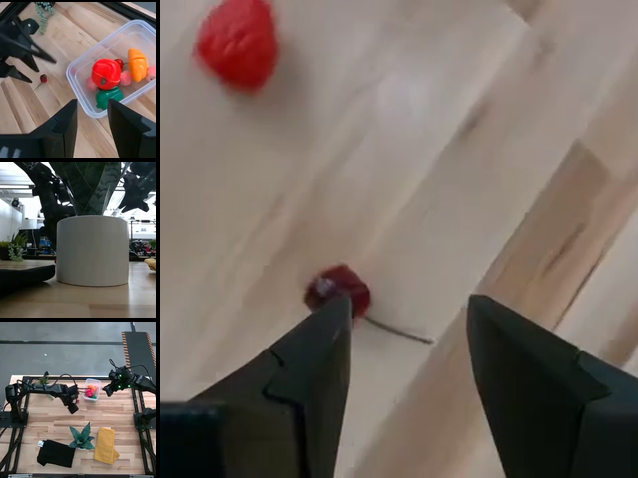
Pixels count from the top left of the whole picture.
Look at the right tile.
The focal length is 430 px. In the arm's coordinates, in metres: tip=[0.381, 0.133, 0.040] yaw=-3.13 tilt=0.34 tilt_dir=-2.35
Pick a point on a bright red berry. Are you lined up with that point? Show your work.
Bright red berry: pixel (238, 42)
Going straight down, the gripper lands at: (373, 280)
Error right in the image ≈ -0.043 m
Error up in the image ≈ 0.074 m
Image right, in the arm's axes = (cos(yaw), sin(yaw)) = (cos(-3.13), sin(-3.13)) = (-1.000, -0.012)
Image up, in the arm's axes = (-sin(yaw), cos(yaw)) = (0.012, -1.000)
Move = error right * image right + error up * image up = -0.043 * (-1.000, -0.012) + 0.074 * (0.012, -1.000) = (0.044, -0.073) m
New position = tip + move = (0.381, 0.133) + (0.044, -0.073) = (0.425, 0.060) m
Distance to move = sqrt(0.044^2 + (-0.073)^2) = 0.085 m
Lined up (within 0.02 m)? 0.085 >= 0.02, so no
